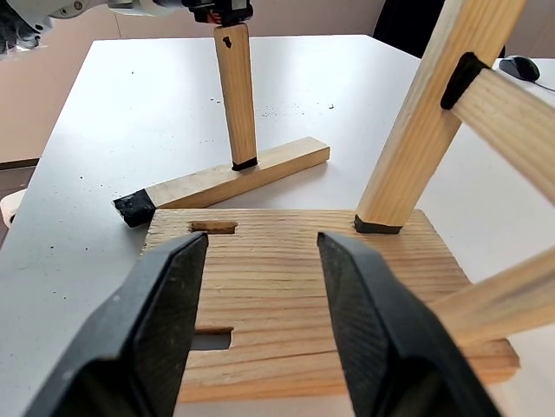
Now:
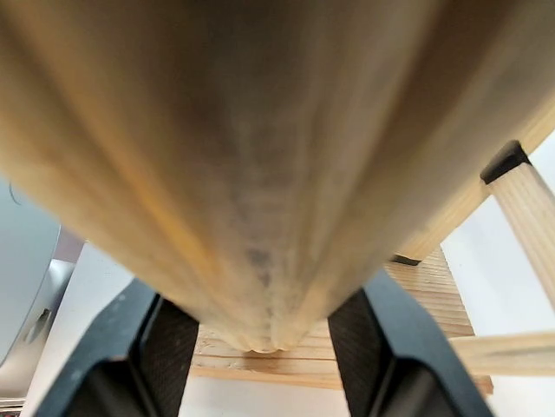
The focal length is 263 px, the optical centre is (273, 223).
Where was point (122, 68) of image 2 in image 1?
out of view
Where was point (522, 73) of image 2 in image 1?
out of view
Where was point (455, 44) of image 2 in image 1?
out of view
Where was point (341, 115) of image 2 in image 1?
out of view
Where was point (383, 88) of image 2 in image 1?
out of view
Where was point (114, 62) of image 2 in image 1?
out of view
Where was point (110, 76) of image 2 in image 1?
out of view
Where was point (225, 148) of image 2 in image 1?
out of view
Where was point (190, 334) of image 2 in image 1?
on the gripper
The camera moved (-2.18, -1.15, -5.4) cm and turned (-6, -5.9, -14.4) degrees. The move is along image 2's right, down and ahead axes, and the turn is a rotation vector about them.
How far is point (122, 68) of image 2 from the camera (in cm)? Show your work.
In image 1: out of view, so can't triangulate
Estimated depth ≈ 4.3 cm
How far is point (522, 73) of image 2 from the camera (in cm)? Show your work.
In image 1: out of view, so can't triangulate
Estimated depth ≈ 4.6 cm
